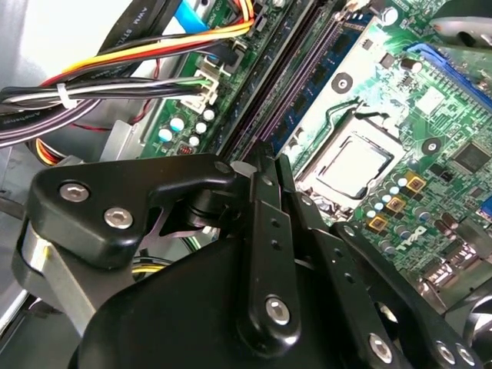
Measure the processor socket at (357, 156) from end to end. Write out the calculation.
Actual size: about 5.5 cm
Edge pixels: (326, 197), (380, 127)
Size in the image = sqrt((380 - 326)^2 + (197 - 127)^2) = 88 px
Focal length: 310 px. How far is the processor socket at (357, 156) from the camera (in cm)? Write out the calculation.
Depth = focal length * actual size / size in the image = 310 * 5.5 / 88 = 19.4 cm
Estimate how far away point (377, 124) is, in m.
0.18
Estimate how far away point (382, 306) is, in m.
0.10
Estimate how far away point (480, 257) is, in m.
0.22
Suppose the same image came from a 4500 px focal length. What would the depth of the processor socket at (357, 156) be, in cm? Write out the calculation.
Depth = focal length * actual size / size in the image = 4500 * 5.5 / 88 = 281.2 cm
